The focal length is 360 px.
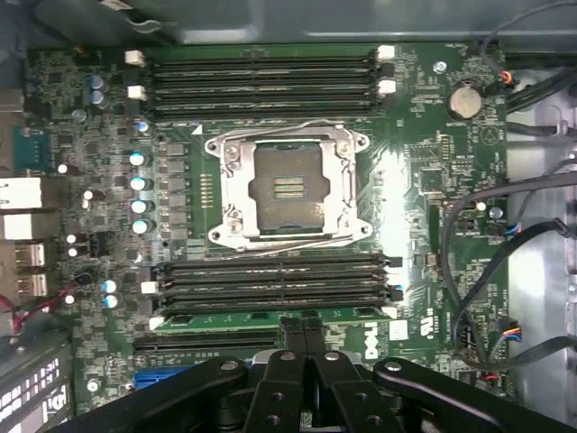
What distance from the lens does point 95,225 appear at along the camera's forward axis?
221mm

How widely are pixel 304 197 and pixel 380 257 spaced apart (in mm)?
61

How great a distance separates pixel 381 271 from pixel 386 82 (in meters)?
0.114

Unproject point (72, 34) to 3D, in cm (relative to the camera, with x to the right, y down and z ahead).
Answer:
(-12.3, -10.6, 20.1)

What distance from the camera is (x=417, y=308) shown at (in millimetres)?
231

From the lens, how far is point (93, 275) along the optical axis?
0.729 feet

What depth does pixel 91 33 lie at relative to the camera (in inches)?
7.94

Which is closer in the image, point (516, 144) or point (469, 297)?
point (469, 297)

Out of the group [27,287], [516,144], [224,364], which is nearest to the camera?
[224,364]

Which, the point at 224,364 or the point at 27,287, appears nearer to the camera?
the point at 224,364

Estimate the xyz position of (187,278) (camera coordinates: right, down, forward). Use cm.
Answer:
(-6.3, 3.6, 22.3)

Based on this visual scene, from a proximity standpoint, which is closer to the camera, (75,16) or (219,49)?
(75,16)

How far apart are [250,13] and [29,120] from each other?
0.488 ft

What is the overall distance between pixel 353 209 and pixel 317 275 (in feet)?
0.155

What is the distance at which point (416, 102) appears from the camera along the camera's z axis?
22.6cm

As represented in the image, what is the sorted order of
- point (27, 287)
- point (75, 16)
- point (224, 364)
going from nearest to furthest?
point (224, 364)
point (75, 16)
point (27, 287)

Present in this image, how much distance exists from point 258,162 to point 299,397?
0.161 meters

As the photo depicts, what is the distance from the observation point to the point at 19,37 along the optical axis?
18.4cm

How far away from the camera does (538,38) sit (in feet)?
0.724

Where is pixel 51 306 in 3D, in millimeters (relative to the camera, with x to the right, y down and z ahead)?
(-146, 53, 217)

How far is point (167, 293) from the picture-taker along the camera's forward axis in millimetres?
219

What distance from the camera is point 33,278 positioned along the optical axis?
8.16 inches

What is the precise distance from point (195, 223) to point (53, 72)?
129 millimetres
